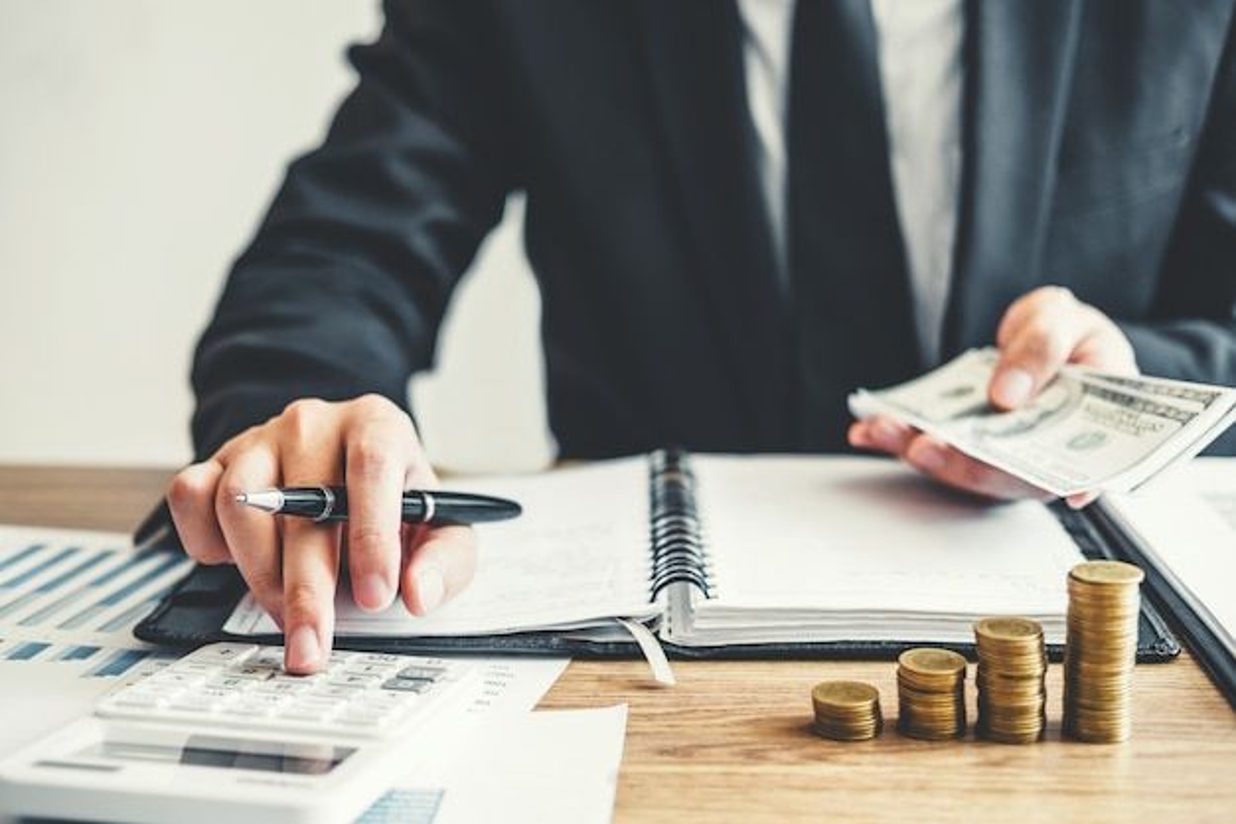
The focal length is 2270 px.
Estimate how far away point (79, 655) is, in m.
0.96
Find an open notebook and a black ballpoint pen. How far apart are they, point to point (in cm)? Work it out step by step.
Open notebook: at (739, 560), depth ~ 100.8 cm
Black ballpoint pen: at (411, 504), depth ~ 96.6 cm
Offset across the image ~ 14.4 cm
Depth offset = 100.8 - 96.6 = 4.2 cm
Distance = sqrt(offset across the image**2 + depth offset**2) = sqrt(14.4**2 + 4.2**2) = 15.0 cm
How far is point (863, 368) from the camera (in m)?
1.37
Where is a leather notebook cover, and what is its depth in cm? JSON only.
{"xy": [222, 593], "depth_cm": 101.3}
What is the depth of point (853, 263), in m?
1.34
